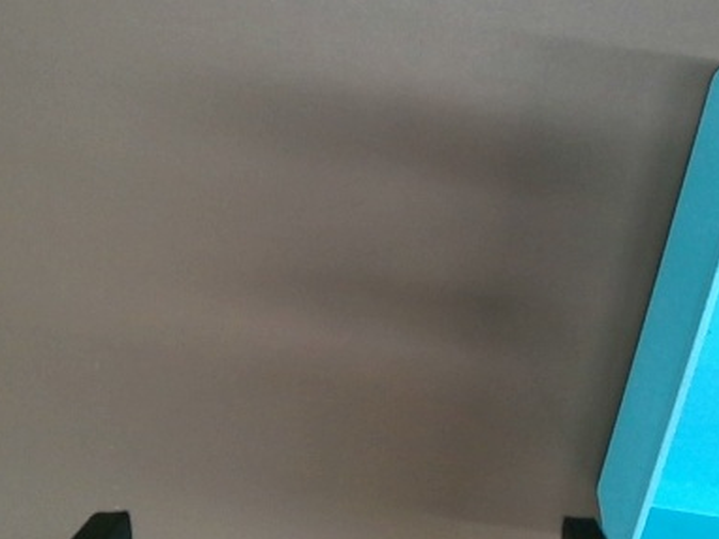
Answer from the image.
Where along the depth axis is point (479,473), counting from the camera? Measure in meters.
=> 0.50 m
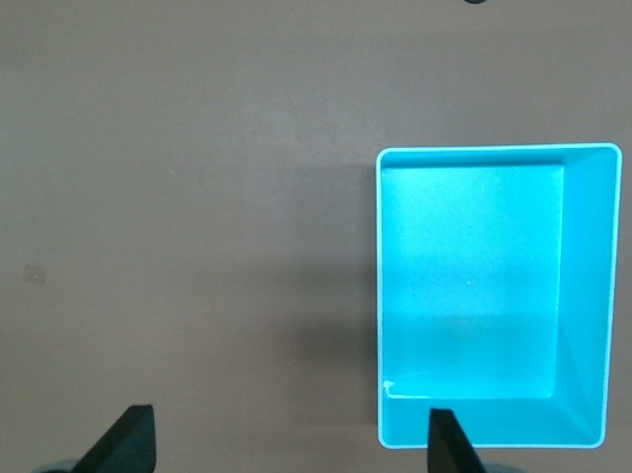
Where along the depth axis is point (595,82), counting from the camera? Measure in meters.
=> 0.54 m
